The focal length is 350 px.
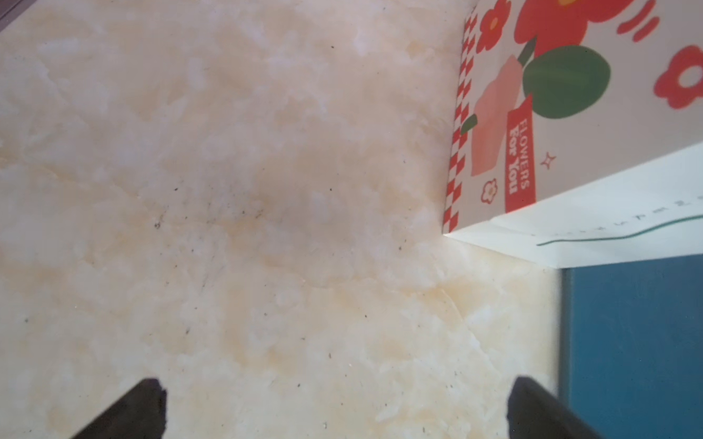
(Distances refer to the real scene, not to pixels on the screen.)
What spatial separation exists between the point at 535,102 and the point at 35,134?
30.9cm

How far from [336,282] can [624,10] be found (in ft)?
0.687

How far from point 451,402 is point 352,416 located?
0.072m

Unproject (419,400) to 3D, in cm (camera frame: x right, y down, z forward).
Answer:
(4.6, 11.5, 25.3)

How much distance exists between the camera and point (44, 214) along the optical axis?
0.675 ft

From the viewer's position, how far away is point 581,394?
0.944 feet

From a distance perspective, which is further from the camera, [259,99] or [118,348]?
[259,99]

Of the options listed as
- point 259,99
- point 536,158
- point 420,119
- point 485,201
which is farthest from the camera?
point 420,119

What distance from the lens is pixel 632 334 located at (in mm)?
313

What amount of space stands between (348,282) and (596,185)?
0.506 feet

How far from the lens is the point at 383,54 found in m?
0.305

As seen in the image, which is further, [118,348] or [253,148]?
[253,148]

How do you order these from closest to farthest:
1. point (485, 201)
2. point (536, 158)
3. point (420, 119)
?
1. point (536, 158)
2. point (485, 201)
3. point (420, 119)

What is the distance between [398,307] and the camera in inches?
10.32

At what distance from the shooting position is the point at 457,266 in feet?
0.930

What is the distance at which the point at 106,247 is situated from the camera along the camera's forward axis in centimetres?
21.3

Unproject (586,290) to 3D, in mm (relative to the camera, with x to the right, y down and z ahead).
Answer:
(195, 54, 309)

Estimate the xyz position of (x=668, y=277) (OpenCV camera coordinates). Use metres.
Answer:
(0.285, 0.048, 0.338)

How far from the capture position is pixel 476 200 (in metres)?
0.250

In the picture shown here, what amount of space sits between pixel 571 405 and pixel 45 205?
1.244ft

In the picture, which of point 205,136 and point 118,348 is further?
point 205,136

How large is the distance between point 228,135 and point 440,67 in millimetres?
199

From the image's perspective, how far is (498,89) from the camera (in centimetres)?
25.6
